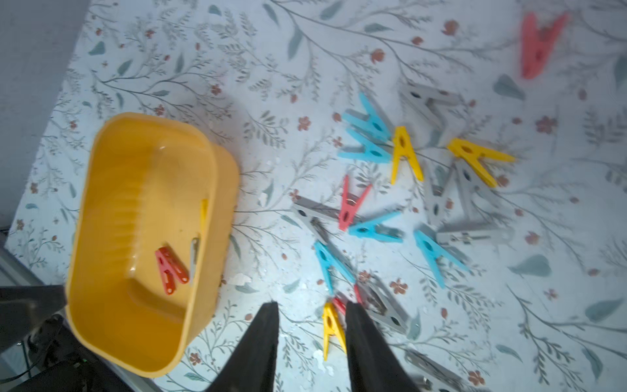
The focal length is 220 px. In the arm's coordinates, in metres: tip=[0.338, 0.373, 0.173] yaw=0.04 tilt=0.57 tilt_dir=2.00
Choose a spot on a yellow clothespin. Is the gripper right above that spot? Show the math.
Yellow clothespin: at (467, 150)
Spot straight below the gripper: (344, 250)
Offset right in the picture: about 0.120 m
Offset up in the picture: about 0.098 m
Picture right, in the arm's axes = (cos(yaw), sin(yaw)) = (cos(0.04), sin(0.04)) = (0.999, 0.040)
Picture up, in the arm's axes = (-sin(yaw), cos(yaw)) = (-0.040, 0.999)
Move = offset right * picture right + offset up * picture up = 0.120 * (0.999, 0.040) + 0.098 * (-0.040, 0.999) = (0.116, 0.103) m
Target = tip + move = (0.338, 0.373) + (0.116, 0.103) = (0.454, 0.476) m
Length of the move = sqrt(0.116^2 + 0.103^2) = 0.155 m
Lined up (within 0.02 m)? 0.155 >= 0.02, so no
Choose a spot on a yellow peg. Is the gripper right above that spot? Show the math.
Yellow peg: at (329, 316)
Spot straight below the gripper: (344, 250)
Offset right in the picture: about -0.016 m
Offset up in the picture: about -0.065 m
Picture right, in the arm's axes = (cos(yaw), sin(yaw)) = (cos(0.04), sin(0.04)) = (0.999, 0.040)
Picture up, in the arm's axes = (-sin(yaw), cos(yaw)) = (-0.040, 0.999)
Move = offset right * picture right + offset up * picture up = -0.016 * (0.999, 0.040) + (-0.065) * (-0.040, 0.999) = (-0.013, -0.066) m
Target = tip + move = (0.338, 0.373) + (-0.013, -0.066) = (0.325, 0.307) m
Length of the move = sqrt((-0.013)^2 + (-0.066)^2) = 0.067 m
Lined up (within 0.02 m)? 0.067 >= 0.02, so no
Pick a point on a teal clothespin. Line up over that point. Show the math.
Teal clothespin: at (432, 249)
Spot straight below the gripper: (344, 250)
Offset right in the picture: about 0.087 m
Offset up in the picture: about 0.007 m
Picture right, in the arm's axes = (cos(yaw), sin(yaw)) = (cos(0.04), sin(0.04)) = (0.999, 0.040)
Picture up, in the arm's axes = (-sin(yaw), cos(yaw)) = (-0.040, 0.999)
Move = offset right * picture right + offset up * picture up = 0.087 * (0.999, 0.040) + 0.007 * (-0.040, 0.999) = (0.087, 0.010) m
Target = tip + move = (0.338, 0.373) + (0.087, 0.010) = (0.425, 0.383) m
Length of the move = sqrt(0.087^2 + 0.010^2) = 0.088 m
Lined up already (within 0.02 m)? 0.088 >= 0.02, so no
